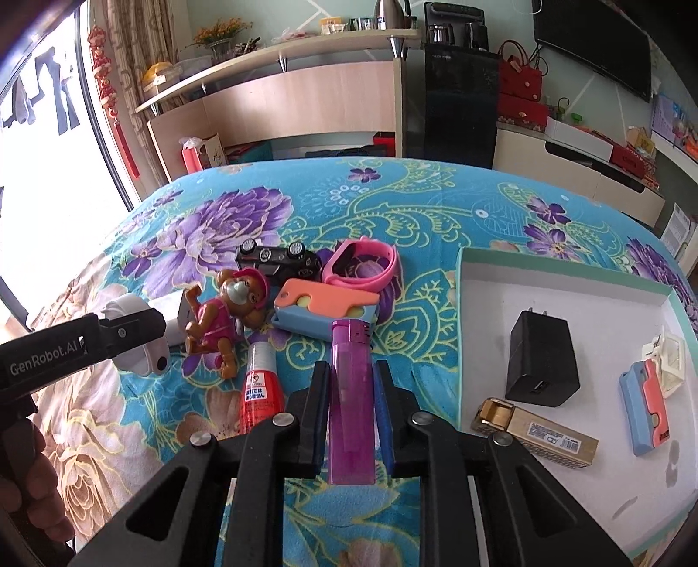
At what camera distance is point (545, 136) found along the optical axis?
33.74 inches

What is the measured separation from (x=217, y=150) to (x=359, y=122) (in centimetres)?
77.2

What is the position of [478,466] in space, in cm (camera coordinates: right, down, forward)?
(3.9, 5.0, 6.1)

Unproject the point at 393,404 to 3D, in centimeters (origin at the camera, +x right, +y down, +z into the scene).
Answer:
(1.6, 3.7, 8.8)

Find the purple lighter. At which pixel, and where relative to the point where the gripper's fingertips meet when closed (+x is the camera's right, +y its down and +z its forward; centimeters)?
(351,401), offset (0.1, 0.8, -1.9)

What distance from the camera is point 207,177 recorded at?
0.416 meters

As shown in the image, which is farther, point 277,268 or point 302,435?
point 277,268

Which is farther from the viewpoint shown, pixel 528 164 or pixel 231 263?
pixel 528 164

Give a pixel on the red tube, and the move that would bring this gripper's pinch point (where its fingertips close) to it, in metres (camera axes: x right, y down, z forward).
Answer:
(258, 395), offset (-0.050, 0.016, 0.006)

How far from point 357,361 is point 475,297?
4.56 inches

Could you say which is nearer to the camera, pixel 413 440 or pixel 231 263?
pixel 413 440

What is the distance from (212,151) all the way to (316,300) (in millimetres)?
1404

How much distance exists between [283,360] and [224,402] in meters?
0.050

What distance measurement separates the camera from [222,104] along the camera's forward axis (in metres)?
1.154

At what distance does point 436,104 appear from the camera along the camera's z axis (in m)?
0.864

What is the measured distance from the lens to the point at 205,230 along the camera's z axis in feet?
0.942

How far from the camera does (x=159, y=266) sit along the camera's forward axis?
0.836ft

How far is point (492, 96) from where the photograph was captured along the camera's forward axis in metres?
0.745

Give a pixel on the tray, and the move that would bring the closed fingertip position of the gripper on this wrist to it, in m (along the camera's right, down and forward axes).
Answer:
(567, 279), offset (0.186, -0.054, 0.041)

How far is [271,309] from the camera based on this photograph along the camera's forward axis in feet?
0.656
